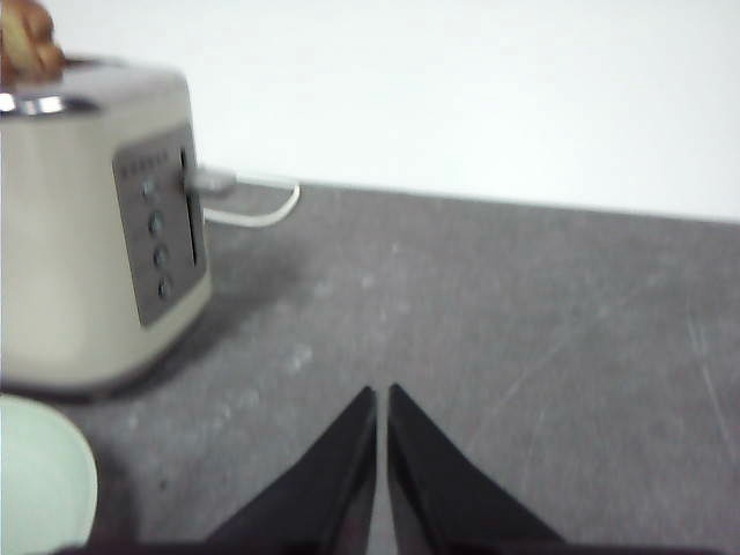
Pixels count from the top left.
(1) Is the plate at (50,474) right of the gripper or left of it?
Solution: My answer: left.
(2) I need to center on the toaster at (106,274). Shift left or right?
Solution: It's left for the toaster at (106,274).
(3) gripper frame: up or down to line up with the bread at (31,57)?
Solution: It's up.
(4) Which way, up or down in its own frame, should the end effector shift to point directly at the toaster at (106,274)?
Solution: Go down.
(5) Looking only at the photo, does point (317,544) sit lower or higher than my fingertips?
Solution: In the photo, point (317,544) appears lower than the fingertips.
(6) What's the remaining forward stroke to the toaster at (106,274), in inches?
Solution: About 6.5 in, forward only.
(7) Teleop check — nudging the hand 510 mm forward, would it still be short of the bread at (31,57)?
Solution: No
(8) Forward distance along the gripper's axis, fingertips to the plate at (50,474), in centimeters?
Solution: 10.9 cm forward.
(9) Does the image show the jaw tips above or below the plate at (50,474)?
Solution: The jaw tips appear above the plate at (50,474) in the image.
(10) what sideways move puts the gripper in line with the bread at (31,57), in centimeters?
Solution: It comes to 21.0 cm left.
